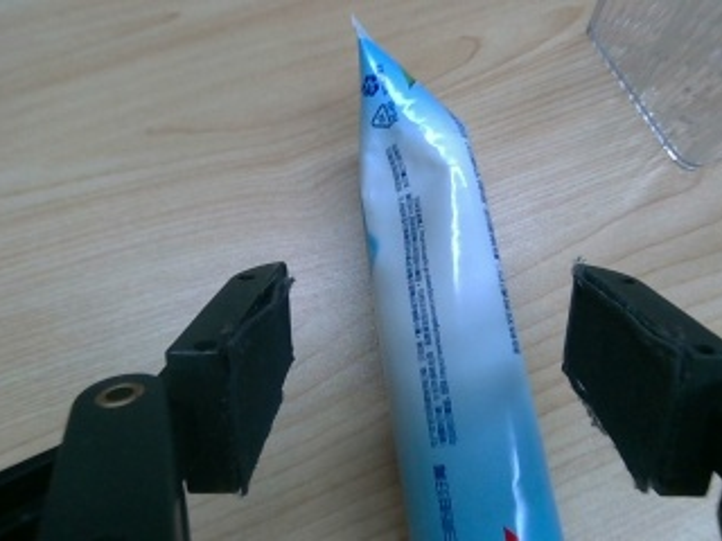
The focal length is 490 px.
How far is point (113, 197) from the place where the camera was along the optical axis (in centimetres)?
18.3

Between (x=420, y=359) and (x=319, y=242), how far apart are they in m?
0.068

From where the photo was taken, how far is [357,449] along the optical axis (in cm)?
14.9

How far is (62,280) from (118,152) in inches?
2.08

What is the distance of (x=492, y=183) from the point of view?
0.593 ft

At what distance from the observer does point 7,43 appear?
0.212m

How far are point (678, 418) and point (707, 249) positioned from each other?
0.435 ft

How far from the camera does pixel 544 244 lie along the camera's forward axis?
0.171 meters

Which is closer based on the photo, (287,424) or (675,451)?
(675,451)

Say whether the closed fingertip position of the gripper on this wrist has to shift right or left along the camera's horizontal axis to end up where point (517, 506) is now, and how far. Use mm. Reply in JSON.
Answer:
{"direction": "right", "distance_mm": 19}

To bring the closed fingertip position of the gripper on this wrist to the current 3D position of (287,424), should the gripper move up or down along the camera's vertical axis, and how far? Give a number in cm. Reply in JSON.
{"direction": "down", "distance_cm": 4.0}

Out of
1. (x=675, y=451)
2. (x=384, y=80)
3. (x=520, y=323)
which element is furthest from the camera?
(x=520, y=323)

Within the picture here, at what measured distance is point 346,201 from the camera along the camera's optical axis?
18.0 cm

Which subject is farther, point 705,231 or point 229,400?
point 705,231

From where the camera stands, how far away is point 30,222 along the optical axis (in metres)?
0.180

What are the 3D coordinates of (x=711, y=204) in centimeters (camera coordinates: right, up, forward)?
(13.0, 2.5, 17.5)

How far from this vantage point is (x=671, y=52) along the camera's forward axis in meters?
0.166

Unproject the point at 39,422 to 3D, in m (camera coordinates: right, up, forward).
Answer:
(-0.099, -0.047, 0.155)

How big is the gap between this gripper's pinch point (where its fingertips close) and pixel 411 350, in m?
0.017

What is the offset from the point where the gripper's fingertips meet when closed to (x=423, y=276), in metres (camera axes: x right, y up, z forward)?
(0.001, 0.006, 0.015)

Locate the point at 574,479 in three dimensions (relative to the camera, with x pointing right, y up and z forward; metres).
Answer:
(0.064, -0.063, 0.144)

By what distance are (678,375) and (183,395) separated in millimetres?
69

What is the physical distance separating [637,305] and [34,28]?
0.254 meters

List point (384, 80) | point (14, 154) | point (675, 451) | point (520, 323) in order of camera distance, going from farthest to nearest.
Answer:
point (14, 154) > point (520, 323) > point (384, 80) > point (675, 451)

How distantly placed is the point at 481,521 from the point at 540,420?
0.053 meters

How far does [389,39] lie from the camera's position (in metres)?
0.207

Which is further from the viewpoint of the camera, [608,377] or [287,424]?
[287,424]
